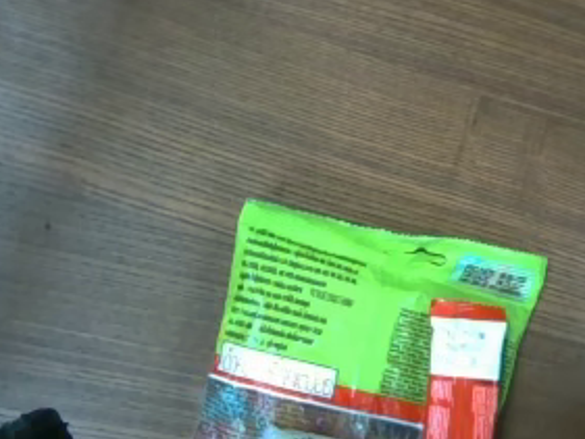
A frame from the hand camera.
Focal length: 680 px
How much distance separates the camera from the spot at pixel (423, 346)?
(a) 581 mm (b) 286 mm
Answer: b
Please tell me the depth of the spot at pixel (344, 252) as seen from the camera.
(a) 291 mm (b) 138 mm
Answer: a
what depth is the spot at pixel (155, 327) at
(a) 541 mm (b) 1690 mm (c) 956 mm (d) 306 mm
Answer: d
